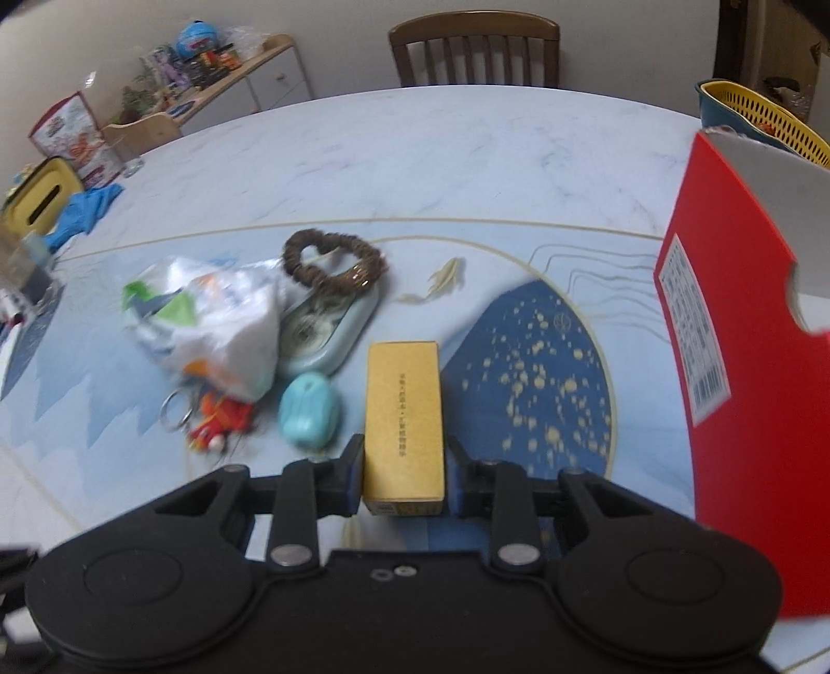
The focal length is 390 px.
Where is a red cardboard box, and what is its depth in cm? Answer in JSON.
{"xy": [727, 415], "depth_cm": 12.5}
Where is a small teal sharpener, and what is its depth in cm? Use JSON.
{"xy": [310, 412], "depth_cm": 18.6}
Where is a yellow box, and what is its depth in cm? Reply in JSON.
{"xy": [405, 420], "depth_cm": 13.9}
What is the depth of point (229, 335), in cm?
17.3
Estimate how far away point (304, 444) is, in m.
0.19
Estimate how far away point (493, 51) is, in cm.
81.6
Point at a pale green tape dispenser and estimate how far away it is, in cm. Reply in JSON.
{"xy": [327, 332], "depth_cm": 22.1}
